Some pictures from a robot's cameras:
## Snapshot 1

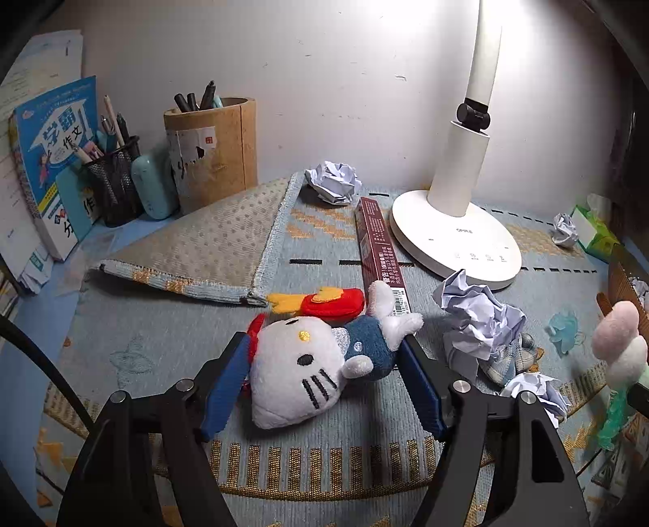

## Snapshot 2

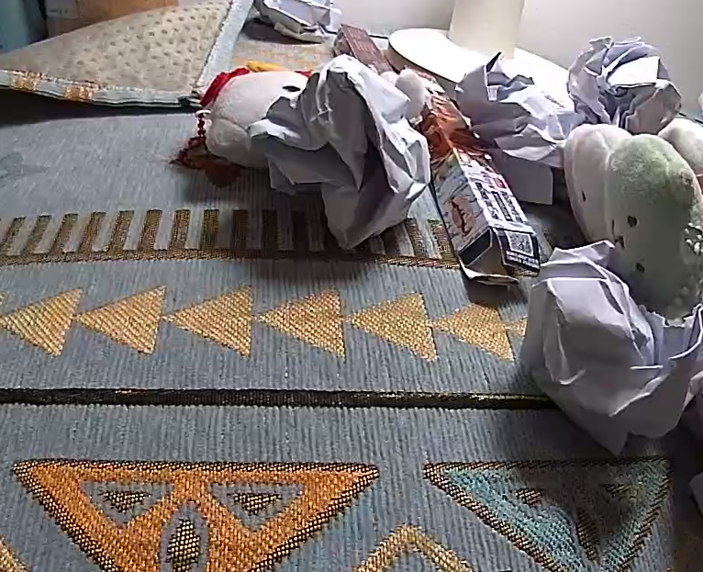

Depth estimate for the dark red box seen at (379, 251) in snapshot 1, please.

Somewhere near 19.0 centimetres.

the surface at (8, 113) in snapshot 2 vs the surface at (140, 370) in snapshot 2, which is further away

The surface at (8, 113) in snapshot 2 is the farther one.

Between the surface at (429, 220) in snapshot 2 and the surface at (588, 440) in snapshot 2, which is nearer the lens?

That would be the surface at (588, 440) in snapshot 2.

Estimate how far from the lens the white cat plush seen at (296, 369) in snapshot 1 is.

Approximately 10.0 centimetres.

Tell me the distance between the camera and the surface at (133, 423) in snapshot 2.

Close to 12.8 centimetres.

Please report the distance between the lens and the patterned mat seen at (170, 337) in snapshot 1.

It's roughly 14.3 centimetres from the lens.

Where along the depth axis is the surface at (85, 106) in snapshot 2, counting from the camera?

Approximately 26.8 centimetres.

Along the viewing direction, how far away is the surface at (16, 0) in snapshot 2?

30.1 centimetres or so.

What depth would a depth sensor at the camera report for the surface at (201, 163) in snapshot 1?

It's 18.9 centimetres away.

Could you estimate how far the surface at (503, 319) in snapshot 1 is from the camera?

About 11.5 centimetres from the camera.

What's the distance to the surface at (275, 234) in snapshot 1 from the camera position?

It's 21.0 centimetres away.

